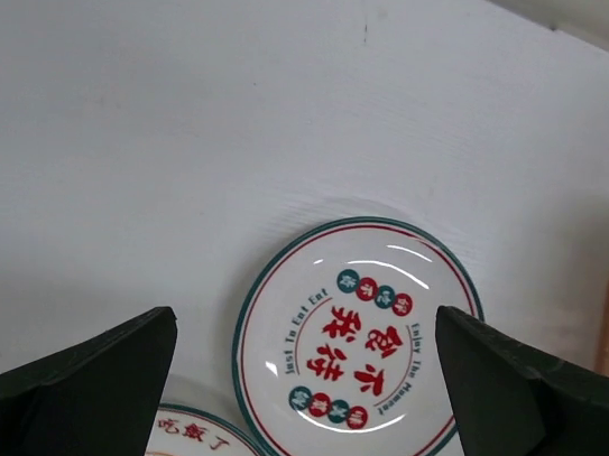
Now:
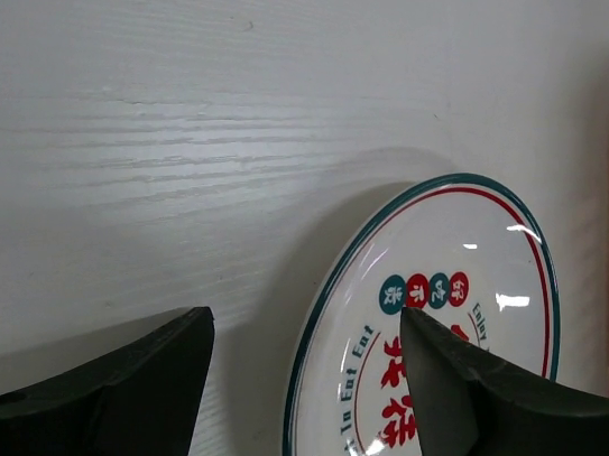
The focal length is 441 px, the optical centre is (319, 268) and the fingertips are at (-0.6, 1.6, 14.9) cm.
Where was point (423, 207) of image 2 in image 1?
[386, 235]
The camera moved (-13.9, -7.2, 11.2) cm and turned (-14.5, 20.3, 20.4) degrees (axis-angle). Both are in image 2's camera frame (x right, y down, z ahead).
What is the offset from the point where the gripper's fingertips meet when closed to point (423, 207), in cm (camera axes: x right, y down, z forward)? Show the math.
Match in image 1: (386, 235)
Lens distortion: small
Corrected for the turn = (386, 235) rotated by (14.5, -20.3, -20.4) degrees = (192, 124)
Disparity in x = 192 - 423 = -231 px
Pixels from centre = 192 - 319 = -127 px
Depth = (focal length * move right - pixels from centre * move ahead) / disparity = (441 * (-13.9) - (-127) * 11.2) / (-231) = (-6129.9 - (-1422.4)) / (-231) = -4707.5 / (-231) = 20.4 cm
Right of the camera = (x - centre x) * depth / focal length = (423 - 319) * 20.4 / 441 = 4.8 cm
Down from the camera = (y - centre y) * depth / focal length = (207 - 268) * 20.4 / 441 = -2.8 cm
From the fingertips = (right, down, depth) - fingertips = (4.8, -2.8, 20.4) - (-0.6, 1.6, 14.9) = (5.4, -4.4, 5.5) cm
Between the fingers? no
